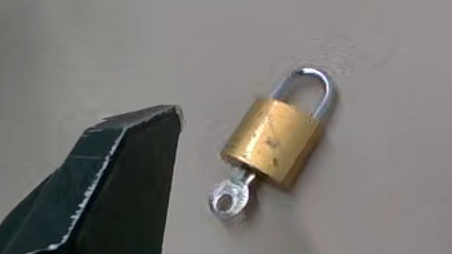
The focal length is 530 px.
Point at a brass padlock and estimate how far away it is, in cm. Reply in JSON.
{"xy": [275, 137], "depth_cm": 16.4}
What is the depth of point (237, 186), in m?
0.17
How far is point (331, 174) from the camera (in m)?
0.17
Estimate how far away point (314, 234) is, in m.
0.16
